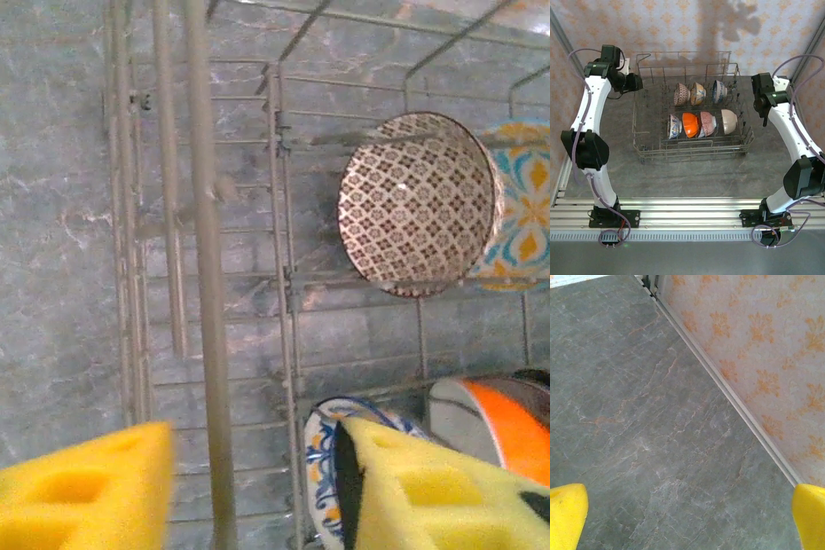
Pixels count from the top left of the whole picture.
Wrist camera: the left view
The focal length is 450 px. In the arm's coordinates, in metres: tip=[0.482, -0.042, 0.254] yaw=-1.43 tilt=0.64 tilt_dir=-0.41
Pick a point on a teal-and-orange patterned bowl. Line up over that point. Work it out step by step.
Teal-and-orange patterned bowl: at (545, 200)
Where the gripper would land: (133, 354)
Offset right in the picture ≈ 0.279 m
Offset up in the picture ≈ 0.106 m
Picture right, in the arm's axes = (cos(yaw), sin(yaw)) = (cos(-1.43), sin(-1.43)) = (0.140, -0.990)
Picture up, in the arm's axes = (-sin(yaw), cos(yaw)) = (0.990, 0.140)
Move = offset right × picture right + offset up × picture up = 0.279 × (0.140, -0.990) + 0.106 × (0.990, 0.140) = (0.144, -0.261) m
Target = tip + move = (0.482, -0.042) + (0.144, -0.261) = (0.626, -0.303) m
Distance to move = √(0.144² + (-0.261)²) = 0.298 m
Lined up already (within 0.02 m)? 0.298 ≥ 0.02, so no
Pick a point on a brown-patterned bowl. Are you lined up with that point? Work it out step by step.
Brown-patterned bowl: at (418, 204)
Where the gripper would land: (133, 354)
Offset right in the picture ≈ 0.181 m
Offset up in the picture ≈ 0.101 m
Picture right, in the arm's axes = (cos(yaw), sin(yaw)) = (cos(-1.43), sin(-1.43)) = (0.140, -0.990)
Picture up, in the arm's axes = (-sin(yaw), cos(yaw)) = (0.990, 0.140)
Move = offset right × picture right + offset up × picture up = 0.181 × (0.140, -0.990) + 0.101 × (0.990, 0.140) = (0.125, -0.165) m
Target = tip + move = (0.482, -0.042) + (0.125, -0.165) = (0.607, -0.207) m
Distance to move = √(0.125² + (-0.165)²) = 0.207 m
Lined up (within 0.02 m)? 0.207 ≥ 0.02, so no
